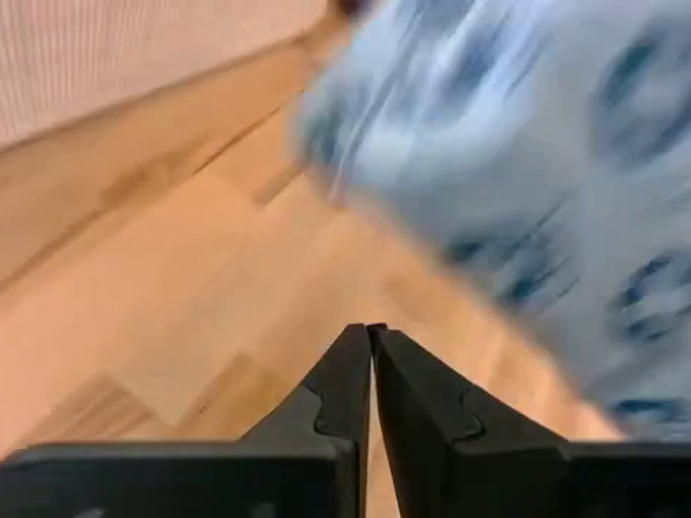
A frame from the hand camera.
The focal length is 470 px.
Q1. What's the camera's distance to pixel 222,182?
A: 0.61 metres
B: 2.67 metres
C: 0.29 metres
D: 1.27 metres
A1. C

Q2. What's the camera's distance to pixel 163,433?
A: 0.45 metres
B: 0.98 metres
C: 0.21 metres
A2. C

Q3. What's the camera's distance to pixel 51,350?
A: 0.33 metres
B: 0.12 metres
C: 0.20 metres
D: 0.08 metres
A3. C

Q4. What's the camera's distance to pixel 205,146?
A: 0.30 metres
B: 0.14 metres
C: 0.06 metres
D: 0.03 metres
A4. A

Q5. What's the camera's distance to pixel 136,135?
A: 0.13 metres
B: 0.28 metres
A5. B

